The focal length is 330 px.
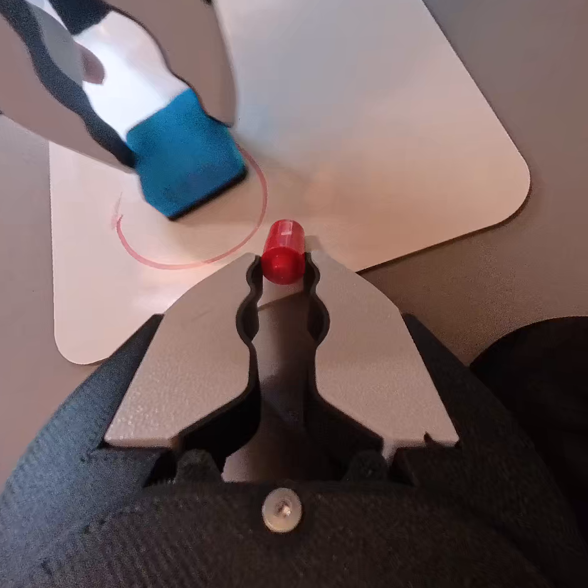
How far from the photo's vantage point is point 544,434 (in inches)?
4.05

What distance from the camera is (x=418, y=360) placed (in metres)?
0.082

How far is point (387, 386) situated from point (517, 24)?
186mm

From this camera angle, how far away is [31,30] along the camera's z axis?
0.349 ft

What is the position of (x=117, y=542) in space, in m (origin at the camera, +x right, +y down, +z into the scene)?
(-0.025, 0.034, 0.047)

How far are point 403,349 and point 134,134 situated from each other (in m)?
0.160

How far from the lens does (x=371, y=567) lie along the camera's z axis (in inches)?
1.81

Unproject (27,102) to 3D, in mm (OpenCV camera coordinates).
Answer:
(-98, -70, 117)

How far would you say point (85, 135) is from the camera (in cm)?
13.4

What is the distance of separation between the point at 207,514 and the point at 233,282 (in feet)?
0.225

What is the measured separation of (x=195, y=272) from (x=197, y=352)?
0.086 metres

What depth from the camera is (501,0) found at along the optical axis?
160 millimetres

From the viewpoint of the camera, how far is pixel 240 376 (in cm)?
7.7

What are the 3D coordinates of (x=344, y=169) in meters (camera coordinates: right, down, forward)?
(0.024, -0.059, 0.156)

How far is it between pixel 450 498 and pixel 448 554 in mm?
11

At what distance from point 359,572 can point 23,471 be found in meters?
0.057

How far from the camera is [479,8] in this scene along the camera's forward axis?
0.161 m

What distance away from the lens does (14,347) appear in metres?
0.175
